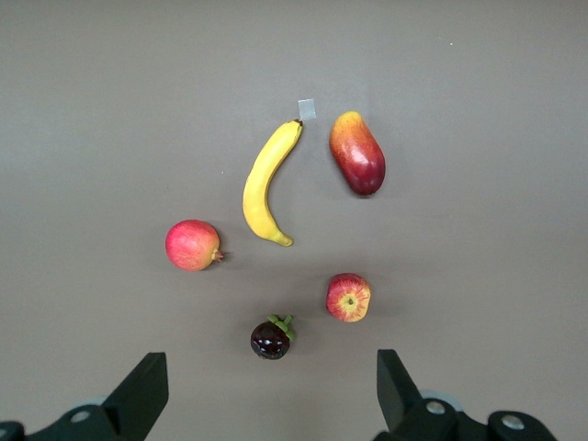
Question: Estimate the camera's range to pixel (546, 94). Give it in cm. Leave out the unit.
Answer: 51.3

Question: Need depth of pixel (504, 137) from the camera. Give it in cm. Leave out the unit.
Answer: 52.4

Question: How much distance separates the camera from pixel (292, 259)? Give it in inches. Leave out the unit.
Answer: 22.4

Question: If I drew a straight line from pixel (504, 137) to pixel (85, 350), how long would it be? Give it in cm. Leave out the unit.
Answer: 76.8

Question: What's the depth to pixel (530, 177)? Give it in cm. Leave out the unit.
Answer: 52.9

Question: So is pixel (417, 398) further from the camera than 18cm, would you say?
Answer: No

